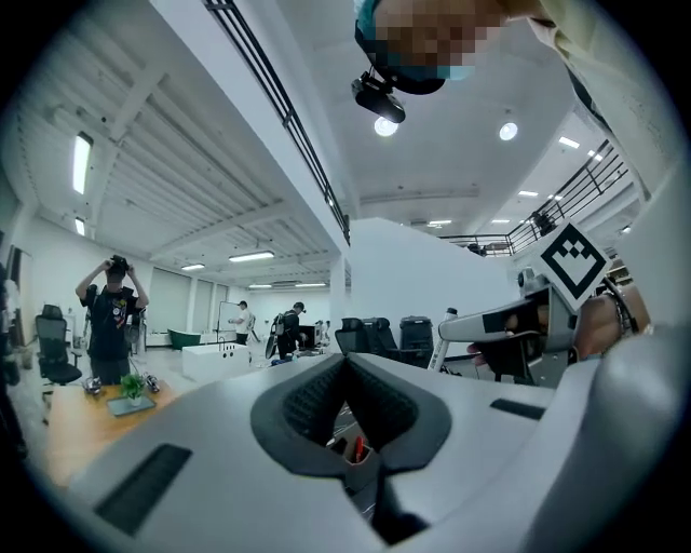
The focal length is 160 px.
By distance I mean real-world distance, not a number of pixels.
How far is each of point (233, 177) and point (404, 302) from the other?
12.402 feet

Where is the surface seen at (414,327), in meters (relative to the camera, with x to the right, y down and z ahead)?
(1.262, 0.962, 2.793)

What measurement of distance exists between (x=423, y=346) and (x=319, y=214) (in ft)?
9.09

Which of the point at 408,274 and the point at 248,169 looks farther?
the point at 408,274

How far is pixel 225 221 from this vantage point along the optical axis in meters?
2.31

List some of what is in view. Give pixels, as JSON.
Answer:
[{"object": "pen holder", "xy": [355, 450]}]

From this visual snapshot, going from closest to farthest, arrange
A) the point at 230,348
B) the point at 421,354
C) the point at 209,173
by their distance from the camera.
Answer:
the point at 209,173
the point at 421,354
the point at 230,348

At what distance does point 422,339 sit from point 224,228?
3.93 metres

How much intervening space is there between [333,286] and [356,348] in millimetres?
1474

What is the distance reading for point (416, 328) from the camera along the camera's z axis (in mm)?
2773

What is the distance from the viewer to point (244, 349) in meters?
3.72

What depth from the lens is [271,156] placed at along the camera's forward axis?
115.3 centimetres

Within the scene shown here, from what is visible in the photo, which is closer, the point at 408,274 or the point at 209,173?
the point at 209,173

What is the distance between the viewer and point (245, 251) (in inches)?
141.27

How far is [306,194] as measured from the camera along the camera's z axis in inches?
71.02

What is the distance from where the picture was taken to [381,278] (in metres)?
3.79

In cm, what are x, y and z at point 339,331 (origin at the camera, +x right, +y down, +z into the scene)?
(-7.2, 70.2, 199.5)

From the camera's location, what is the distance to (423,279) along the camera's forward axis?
357.3cm
